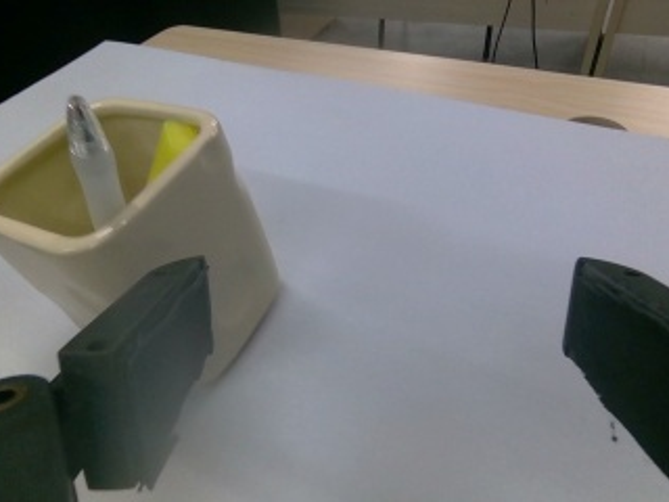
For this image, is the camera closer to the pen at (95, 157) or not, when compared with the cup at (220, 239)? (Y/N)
Y
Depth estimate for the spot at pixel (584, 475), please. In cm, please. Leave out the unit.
17.0
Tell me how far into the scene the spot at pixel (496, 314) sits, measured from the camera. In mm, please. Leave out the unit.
222
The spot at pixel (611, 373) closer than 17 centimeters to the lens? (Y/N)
Y
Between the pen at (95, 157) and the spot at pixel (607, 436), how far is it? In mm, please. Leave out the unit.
208
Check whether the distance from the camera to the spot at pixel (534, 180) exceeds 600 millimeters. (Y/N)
N
